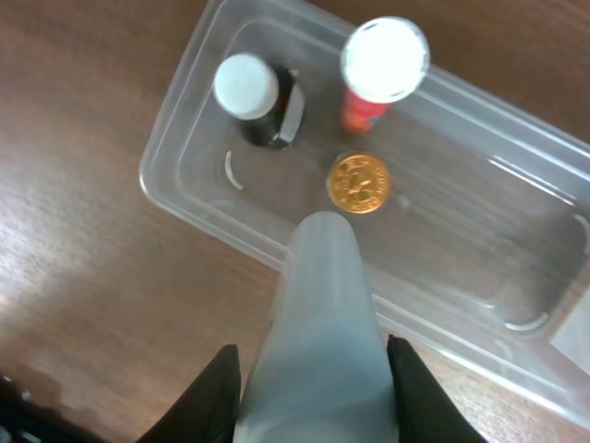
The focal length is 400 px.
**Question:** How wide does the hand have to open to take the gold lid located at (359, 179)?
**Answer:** Approximately 4.0 centimetres.

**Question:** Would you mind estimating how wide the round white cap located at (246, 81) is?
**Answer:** 3.2 centimetres or so.

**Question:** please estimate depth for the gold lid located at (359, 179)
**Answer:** That's 25.7 centimetres.

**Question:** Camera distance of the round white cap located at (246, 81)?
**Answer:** The round white cap located at (246, 81) sits about 19.9 centimetres away.

